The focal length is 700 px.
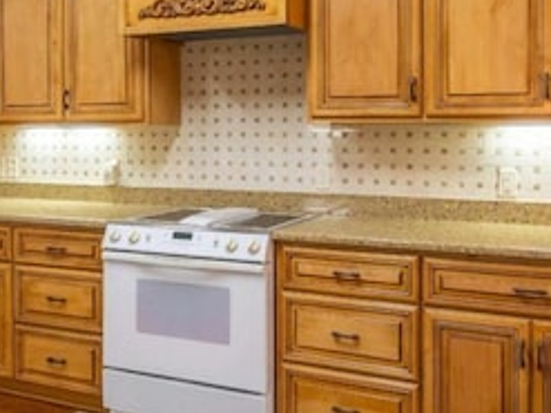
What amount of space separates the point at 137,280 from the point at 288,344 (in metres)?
0.72

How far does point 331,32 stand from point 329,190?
77 cm

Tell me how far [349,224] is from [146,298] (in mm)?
917

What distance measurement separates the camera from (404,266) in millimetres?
2559

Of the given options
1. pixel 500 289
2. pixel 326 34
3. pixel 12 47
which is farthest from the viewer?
pixel 12 47

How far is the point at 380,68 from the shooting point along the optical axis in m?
2.79

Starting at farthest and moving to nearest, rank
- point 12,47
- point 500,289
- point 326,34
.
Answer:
point 12,47 → point 326,34 → point 500,289

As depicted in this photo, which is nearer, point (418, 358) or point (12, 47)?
point (418, 358)

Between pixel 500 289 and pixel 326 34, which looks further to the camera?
pixel 326 34

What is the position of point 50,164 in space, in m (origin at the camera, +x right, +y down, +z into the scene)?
(-1.31, -0.25, 4.02)

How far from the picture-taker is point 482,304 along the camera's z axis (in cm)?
246

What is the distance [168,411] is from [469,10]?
203 cm

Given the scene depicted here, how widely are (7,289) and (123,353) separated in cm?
77

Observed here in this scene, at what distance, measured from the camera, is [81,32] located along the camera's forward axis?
347cm

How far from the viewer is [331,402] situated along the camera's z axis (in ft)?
8.97

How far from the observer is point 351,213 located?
321 cm

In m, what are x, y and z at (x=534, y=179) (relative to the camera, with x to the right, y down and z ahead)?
(1.07, -0.12, 2.91)

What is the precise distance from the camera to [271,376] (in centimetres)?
281

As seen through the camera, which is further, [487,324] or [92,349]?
[92,349]

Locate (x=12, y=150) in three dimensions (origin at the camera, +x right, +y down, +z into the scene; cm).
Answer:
(-158, -34, 413)

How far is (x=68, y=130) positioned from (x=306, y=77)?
5.10ft

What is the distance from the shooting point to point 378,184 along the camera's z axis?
3.18 m

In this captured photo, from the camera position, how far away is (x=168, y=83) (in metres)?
3.48
